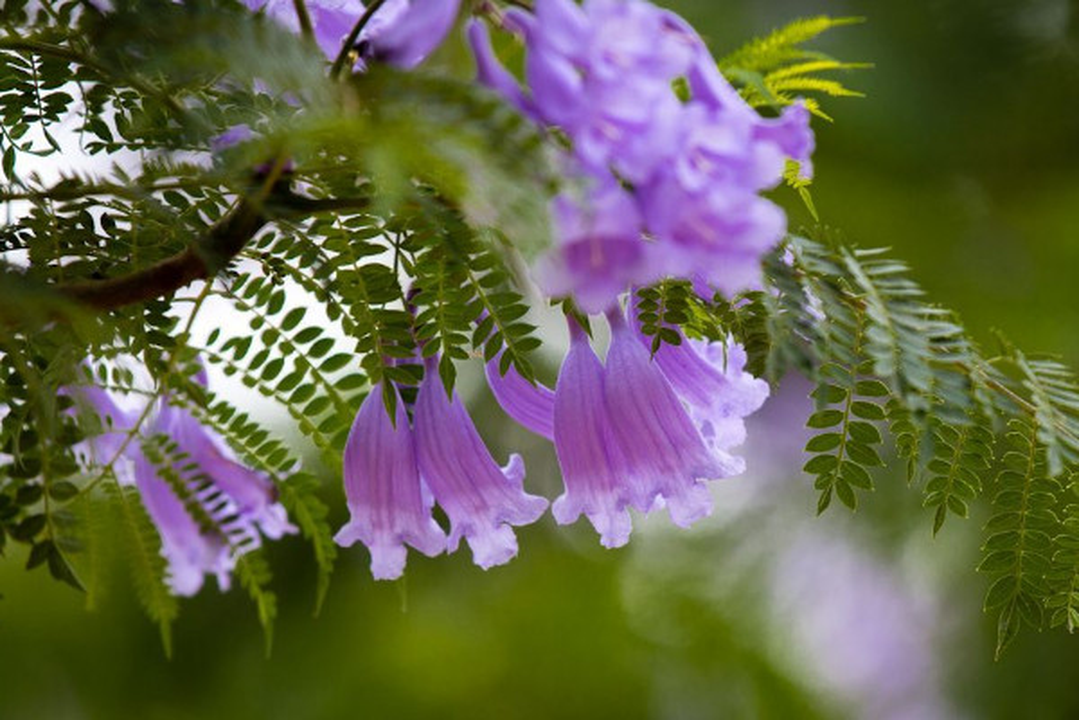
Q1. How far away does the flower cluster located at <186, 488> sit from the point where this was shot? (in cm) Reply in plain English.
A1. 43.7 cm or so.

